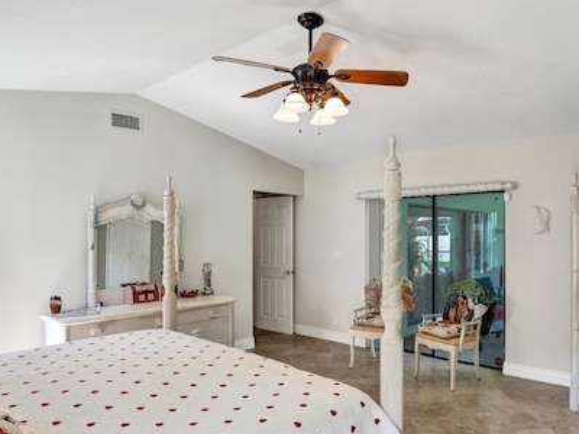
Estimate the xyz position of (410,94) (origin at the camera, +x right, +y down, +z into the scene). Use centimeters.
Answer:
(102, -102, 377)

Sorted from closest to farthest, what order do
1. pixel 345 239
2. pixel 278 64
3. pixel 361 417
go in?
pixel 361 417, pixel 278 64, pixel 345 239

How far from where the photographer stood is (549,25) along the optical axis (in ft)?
8.29

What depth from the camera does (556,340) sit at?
12.8 ft

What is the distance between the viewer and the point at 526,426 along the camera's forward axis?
3.08 metres

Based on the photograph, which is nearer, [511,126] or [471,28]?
[471,28]

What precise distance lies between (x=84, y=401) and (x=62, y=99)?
327 centimetres

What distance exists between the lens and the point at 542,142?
4061 millimetres

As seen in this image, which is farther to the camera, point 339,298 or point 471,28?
point 339,298

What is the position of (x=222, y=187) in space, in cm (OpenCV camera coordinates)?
(-76, -34, 554)

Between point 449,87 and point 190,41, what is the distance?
1928 millimetres

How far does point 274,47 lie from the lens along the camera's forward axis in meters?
3.30

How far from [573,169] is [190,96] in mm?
3658

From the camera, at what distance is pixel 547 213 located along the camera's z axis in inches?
157

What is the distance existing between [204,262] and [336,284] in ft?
5.50

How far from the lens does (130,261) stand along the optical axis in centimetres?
483

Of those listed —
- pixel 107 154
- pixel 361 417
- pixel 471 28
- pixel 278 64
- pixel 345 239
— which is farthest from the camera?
pixel 345 239

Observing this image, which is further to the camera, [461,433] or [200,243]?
[200,243]

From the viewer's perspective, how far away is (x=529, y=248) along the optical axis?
4.14 m

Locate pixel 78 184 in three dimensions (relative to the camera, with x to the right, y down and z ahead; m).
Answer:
(-1.91, -0.29, 4.55)

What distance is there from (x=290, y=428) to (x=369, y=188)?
411 centimetres

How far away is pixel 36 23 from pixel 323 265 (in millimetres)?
4187

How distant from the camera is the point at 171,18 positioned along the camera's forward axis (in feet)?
8.83
